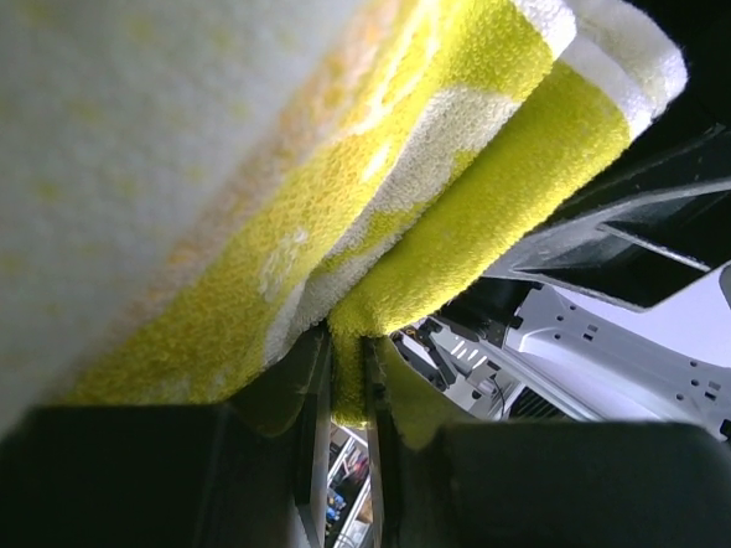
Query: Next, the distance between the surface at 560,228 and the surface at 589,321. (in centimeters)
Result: 37.6
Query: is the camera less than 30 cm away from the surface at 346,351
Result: Yes.
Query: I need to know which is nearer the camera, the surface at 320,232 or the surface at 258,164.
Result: surface at 258,164
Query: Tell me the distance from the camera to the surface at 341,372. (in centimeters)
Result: 13.3
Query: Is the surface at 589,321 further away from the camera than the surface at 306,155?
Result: Yes.
